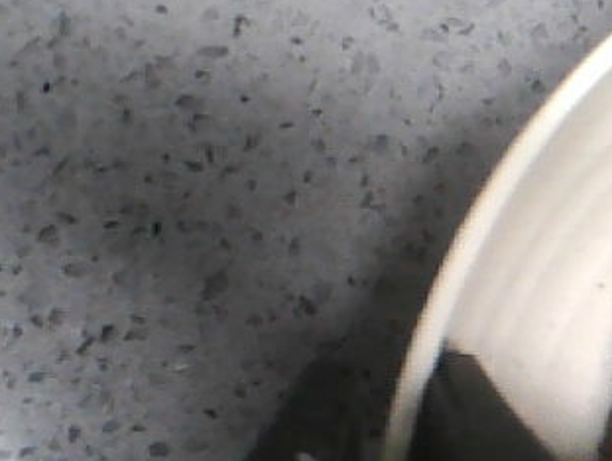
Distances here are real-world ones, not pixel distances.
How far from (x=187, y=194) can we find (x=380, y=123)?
1.15 inches

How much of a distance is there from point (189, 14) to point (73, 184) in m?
0.028

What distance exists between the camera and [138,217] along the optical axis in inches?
5.15

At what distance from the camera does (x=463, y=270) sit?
117mm

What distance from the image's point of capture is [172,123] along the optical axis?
0.133m

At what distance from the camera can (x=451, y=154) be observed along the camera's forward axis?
0.140 metres

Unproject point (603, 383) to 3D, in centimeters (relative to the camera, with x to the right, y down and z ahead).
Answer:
(4.4, 2.2, 14.0)

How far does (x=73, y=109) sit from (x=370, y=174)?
41 mm

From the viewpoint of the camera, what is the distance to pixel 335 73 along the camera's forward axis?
13.8cm

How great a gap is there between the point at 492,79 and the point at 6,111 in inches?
2.69

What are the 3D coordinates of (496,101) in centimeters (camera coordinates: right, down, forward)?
(2.9, -1.9, 14.2)

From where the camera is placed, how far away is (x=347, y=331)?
0.441 feet

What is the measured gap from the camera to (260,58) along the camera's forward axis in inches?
5.35

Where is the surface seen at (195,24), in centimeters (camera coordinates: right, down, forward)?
(-1.5, -2.9, 13.5)

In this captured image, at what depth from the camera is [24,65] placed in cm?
13.0

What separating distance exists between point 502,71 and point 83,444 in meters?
0.078

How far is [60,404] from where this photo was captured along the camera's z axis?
0.416 ft

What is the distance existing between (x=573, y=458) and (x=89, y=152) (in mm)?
80
